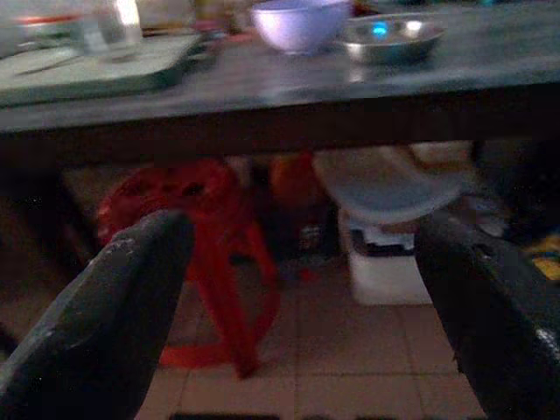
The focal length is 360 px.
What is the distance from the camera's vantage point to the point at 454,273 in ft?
0.267

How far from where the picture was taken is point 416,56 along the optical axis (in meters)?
0.410

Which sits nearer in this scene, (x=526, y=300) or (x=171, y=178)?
(x=526, y=300)

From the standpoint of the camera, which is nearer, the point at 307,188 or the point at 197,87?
the point at 197,87

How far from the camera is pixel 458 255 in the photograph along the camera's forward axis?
3.14 inches

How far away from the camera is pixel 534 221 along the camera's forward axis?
890 mm

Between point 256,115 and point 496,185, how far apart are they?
0.861 metres

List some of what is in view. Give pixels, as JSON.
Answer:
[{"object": "glass", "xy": [109, 25]}]

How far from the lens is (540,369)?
0.190 ft

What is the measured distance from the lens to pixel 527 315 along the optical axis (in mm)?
60

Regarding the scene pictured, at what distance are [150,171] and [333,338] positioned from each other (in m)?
0.585

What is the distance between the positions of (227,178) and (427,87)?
1.369ft

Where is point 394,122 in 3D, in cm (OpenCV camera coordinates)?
(12.8, -10.3, 42.2)

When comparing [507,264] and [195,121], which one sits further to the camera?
[195,121]

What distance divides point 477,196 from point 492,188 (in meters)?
0.055

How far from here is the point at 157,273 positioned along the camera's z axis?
75mm

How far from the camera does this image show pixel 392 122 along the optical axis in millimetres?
423

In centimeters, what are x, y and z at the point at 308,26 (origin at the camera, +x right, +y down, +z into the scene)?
(2.8, -23.1, 45.2)
